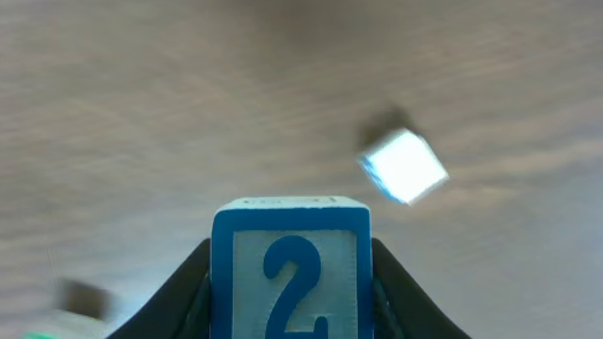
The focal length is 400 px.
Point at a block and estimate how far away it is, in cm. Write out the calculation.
Pixel: (291, 253)
Endpoints: (211, 267), (372, 267)
Span in the image = 372 - 211 = 161 px
Actual span ≈ 2.9 cm
Distance = focal length * actual span / span in the image = 400 * 2.9 / 161 = 7.2 cm
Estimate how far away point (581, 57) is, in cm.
28.0
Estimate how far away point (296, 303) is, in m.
0.072
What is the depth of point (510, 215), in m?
0.266
